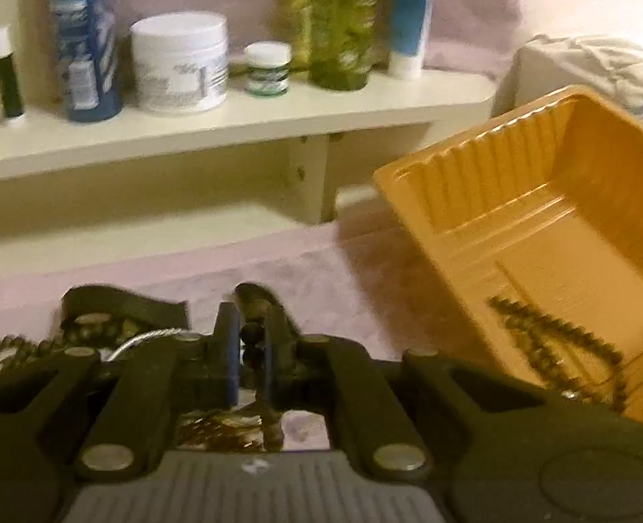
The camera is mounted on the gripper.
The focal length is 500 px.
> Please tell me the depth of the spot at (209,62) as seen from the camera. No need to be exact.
about 11 inches
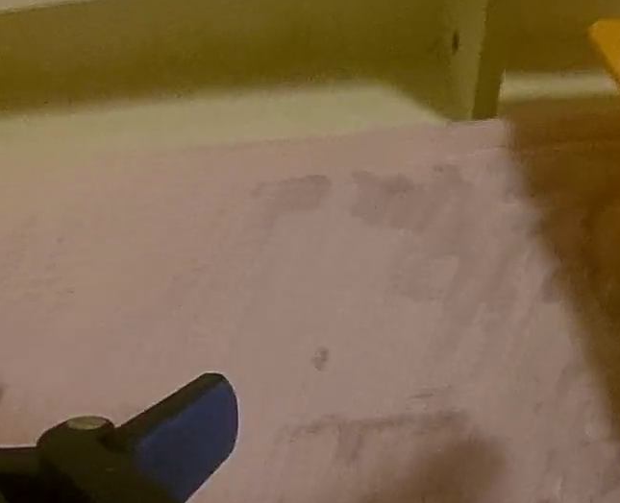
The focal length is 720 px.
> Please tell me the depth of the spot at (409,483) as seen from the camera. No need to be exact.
about 8 inches
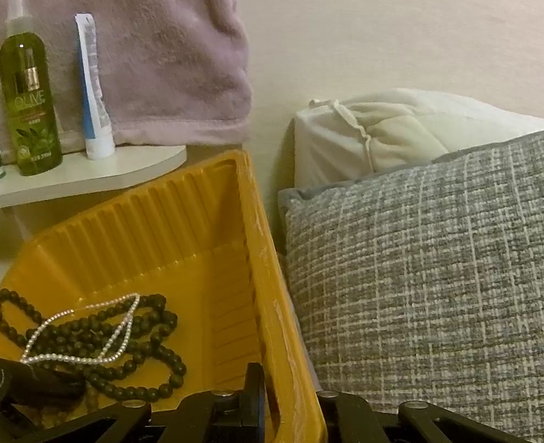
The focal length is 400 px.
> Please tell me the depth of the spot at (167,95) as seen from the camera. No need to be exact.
about 14 inches
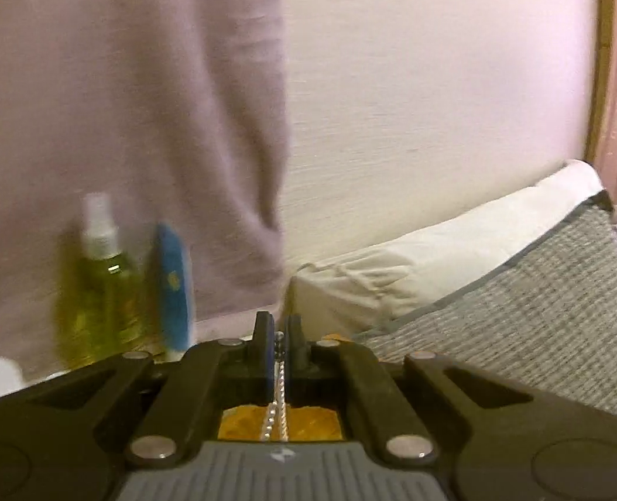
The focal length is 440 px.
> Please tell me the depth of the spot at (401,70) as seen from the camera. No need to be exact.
about 23 inches
